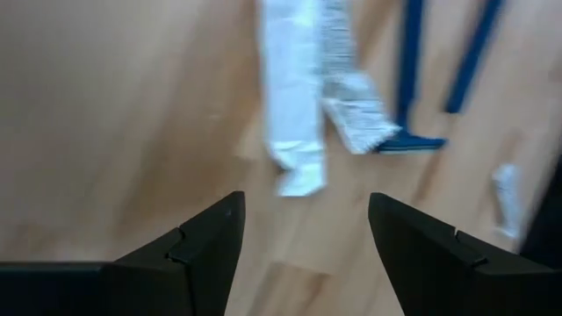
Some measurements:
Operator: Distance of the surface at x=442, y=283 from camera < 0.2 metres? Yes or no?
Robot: Yes.
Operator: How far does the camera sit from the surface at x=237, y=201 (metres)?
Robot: 0.096 metres.
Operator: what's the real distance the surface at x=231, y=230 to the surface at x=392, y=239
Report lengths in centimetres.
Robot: 5.0 centimetres.
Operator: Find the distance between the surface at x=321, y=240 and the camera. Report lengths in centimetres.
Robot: 15.5 centimetres.
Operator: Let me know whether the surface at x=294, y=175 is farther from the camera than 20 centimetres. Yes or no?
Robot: No.
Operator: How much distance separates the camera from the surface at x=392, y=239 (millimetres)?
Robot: 87 millimetres.
